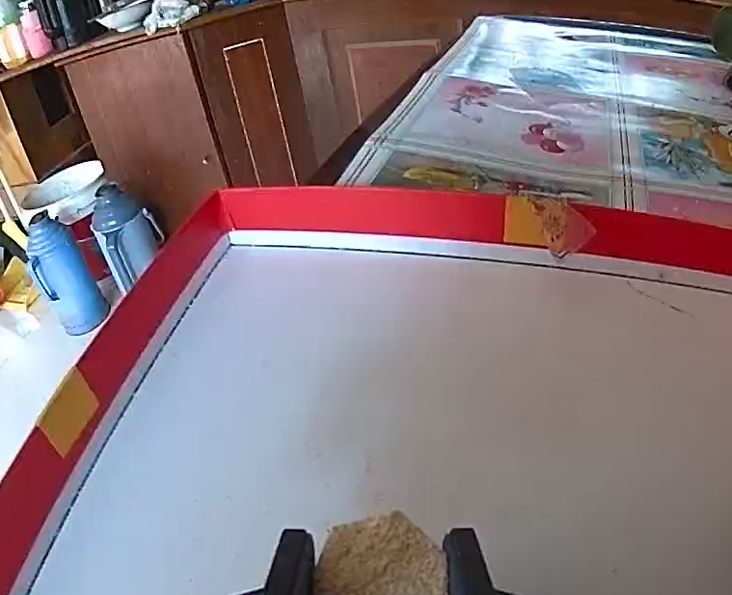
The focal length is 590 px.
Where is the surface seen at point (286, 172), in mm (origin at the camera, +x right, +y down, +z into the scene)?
(-206, -334, 1533)

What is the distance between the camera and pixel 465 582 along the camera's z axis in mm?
91

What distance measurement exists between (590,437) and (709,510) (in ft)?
0.140

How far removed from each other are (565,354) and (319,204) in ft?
0.387

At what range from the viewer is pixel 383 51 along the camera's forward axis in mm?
1310

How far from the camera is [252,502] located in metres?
0.156

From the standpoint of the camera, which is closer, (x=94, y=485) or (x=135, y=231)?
(x=94, y=485)

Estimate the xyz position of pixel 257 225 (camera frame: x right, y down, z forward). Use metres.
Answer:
(-0.048, -0.033, 0.258)

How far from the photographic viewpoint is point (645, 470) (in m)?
0.153

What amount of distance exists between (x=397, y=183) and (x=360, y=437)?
0.540 ft

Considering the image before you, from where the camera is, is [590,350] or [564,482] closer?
[564,482]

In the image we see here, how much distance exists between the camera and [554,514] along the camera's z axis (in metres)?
0.144

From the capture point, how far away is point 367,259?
24.3cm

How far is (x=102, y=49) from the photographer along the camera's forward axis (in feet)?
4.237

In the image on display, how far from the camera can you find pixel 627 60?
49.2 centimetres

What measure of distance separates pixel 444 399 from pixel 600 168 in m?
0.205

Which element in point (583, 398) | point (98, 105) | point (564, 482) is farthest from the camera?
point (98, 105)

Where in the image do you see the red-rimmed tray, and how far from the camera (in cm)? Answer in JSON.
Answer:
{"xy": [593, 229], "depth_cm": 21.2}
